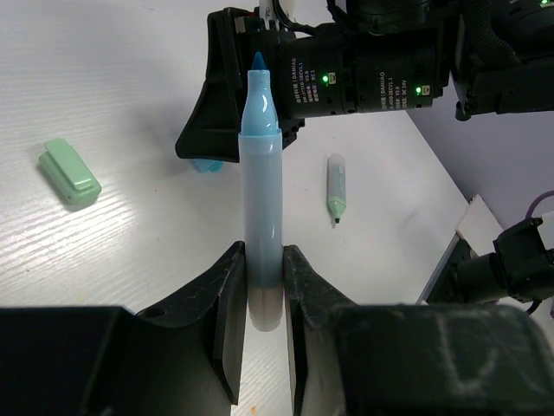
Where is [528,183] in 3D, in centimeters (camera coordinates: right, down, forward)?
(48.6, -5.8, 65.4)

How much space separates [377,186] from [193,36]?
0.310m

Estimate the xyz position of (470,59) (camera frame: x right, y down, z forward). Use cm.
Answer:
(10.4, -8.4, 18.3)

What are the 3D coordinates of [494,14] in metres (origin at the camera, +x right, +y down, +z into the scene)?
(0.120, -0.111, 0.187)

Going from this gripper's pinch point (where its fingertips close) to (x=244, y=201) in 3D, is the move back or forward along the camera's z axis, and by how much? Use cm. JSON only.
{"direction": "back", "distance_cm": 3.1}

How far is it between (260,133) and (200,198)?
7.95 inches

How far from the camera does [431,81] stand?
0.665 feet

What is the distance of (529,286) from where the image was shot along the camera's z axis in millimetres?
399

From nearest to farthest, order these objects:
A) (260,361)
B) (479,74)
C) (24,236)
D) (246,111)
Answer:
(246,111), (479,74), (24,236), (260,361)

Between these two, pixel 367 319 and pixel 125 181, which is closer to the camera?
pixel 367 319

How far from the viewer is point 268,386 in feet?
0.856

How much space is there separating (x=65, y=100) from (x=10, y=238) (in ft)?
0.392

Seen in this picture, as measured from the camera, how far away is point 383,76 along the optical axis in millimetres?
207

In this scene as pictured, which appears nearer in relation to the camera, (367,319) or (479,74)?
(367,319)

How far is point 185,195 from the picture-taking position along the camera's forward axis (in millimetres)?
292

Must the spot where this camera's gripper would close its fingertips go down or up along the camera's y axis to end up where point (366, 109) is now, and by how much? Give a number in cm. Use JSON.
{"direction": "up", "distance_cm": 8.6}

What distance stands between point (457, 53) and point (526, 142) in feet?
1.871

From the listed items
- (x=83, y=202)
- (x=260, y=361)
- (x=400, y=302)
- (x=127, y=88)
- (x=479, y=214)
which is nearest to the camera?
(x=83, y=202)

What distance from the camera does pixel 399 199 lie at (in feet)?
1.681

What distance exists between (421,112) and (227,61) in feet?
2.017

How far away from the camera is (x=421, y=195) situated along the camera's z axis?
0.562m

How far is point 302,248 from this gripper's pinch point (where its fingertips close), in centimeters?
20.2

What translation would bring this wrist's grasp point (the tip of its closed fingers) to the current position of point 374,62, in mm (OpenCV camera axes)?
(64, -108, 56)

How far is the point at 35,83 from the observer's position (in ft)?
0.835

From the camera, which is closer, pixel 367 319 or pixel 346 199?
pixel 367 319

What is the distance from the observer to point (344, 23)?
7.51 inches

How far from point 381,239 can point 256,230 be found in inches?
13.80
